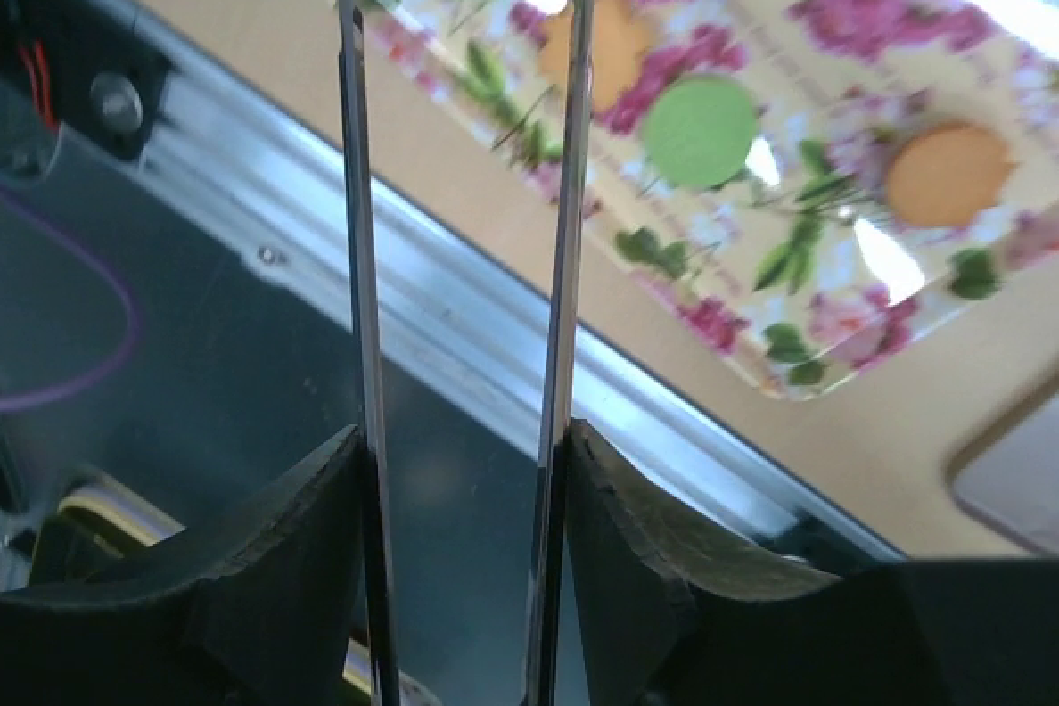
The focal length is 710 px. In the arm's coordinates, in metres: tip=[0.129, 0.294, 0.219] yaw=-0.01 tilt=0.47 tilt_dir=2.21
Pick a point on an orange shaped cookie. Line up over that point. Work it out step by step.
Orange shaped cookie: pixel (621, 36)
Going straight down, the gripper lands at: (605, 186)
Offset right in the picture ≈ 0.004 m
Offset up in the picture ≈ 0.063 m
Picture right, in the arm's axes = (cos(yaw), sin(yaw)) = (cos(-0.01), sin(-0.01)) = (1.000, -0.010)
Picture up, in the arm's axes = (-sin(yaw), cos(yaw)) = (0.010, 1.000)
Move = offset right × picture right + offset up × picture up = 0.004 × (1.000, -0.010) + 0.063 × (0.010, 1.000) = (0.005, 0.063) m
New position = tip + move = (0.129, 0.294) + (0.005, 0.063) = (0.134, 0.357) m
Distance to move = √(0.005² + 0.063²) = 0.063 m
Lined up already (within 0.02 m)? 0.063 ≥ 0.02, so no
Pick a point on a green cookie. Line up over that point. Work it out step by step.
Green cookie: pixel (699, 127)
Going straight down, the gripper lands at: (605, 186)
Offset right in the picture ≈ 0.037 m
Offset up in the picture ≈ 0.029 m
Picture right, in the arm's axes = (cos(yaw), sin(yaw)) = (cos(-0.01), sin(-0.01)) = (1.000, -0.010)
Picture up, in the arm's axes = (-sin(yaw), cos(yaw)) = (0.010, 1.000)
Move = offset right × picture right + offset up × picture up = 0.037 × (1.000, -0.010) + 0.029 × (0.010, 1.000) = (0.037, 0.029) m
New position = tip + move = (0.129, 0.294) + (0.037, 0.029) = (0.166, 0.323) m
Distance to move = √(0.037² + 0.029²) = 0.047 m
Lined up already (within 0.02 m)? 0.047 ≥ 0.02, so no
